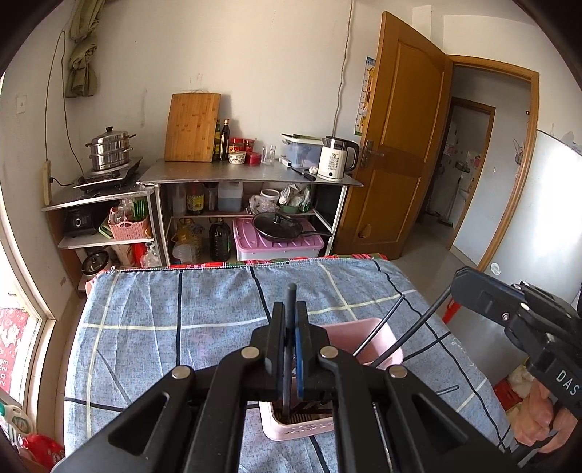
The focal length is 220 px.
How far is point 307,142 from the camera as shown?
47.26 inches

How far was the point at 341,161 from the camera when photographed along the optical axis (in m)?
1.117

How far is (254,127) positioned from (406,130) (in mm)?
1019

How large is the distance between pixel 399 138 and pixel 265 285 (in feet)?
4.531

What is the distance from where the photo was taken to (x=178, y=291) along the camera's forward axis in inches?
15.89

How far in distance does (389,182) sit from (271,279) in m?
1.330

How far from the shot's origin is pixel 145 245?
3.851 ft

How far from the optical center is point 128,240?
0.945 metres

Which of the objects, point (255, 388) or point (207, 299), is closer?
point (255, 388)

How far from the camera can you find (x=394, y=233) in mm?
1758

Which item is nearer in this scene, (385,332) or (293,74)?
(385,332)

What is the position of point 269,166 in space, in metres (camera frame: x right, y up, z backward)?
(-0.108, 0.502, -1.281)

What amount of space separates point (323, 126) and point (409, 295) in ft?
4.417

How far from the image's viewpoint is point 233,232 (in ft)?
4.530

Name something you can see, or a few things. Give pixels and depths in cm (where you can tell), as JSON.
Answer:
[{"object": "pink utensil holder", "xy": [347, 333], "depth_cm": 24.3}, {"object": "thin black chopstick", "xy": [290, 328]}, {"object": "white kettle", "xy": [337, 158], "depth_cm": 110.4}, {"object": "desk", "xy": [164, 313], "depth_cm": 35.7}, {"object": "wooden cutting board", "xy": [192, 127], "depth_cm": 110.5}]

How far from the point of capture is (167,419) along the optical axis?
4.3cm

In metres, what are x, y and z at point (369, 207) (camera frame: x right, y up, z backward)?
(0.576, 0.306, -1.494)

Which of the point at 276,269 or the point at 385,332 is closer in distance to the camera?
the point at 385,332
